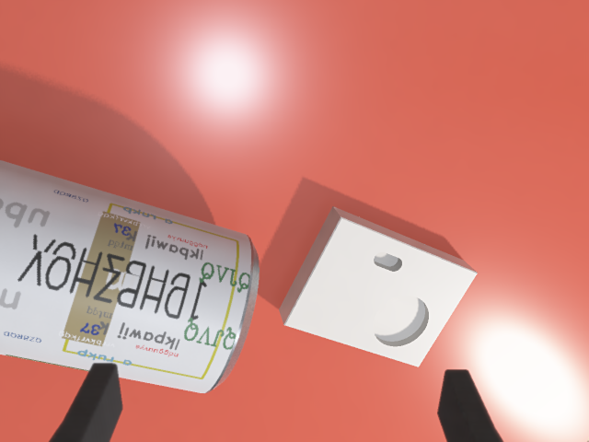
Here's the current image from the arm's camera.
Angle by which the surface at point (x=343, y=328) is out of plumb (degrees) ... 90°
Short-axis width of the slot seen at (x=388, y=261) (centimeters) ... 0.7 cm
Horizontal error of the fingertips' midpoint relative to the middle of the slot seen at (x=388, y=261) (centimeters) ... 7.7 cm
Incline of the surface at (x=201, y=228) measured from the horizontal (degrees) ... 88°
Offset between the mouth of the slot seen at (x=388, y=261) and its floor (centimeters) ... 0.5 cm
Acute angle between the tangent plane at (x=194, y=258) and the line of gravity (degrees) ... 33°
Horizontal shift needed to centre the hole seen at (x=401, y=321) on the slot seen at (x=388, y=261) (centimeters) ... 3.5 cm
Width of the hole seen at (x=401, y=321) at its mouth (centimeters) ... 3.0 cm
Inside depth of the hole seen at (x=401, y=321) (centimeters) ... 0.4 cm
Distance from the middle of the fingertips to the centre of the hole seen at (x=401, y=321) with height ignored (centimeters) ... 10.3 cm
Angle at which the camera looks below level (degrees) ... 65°
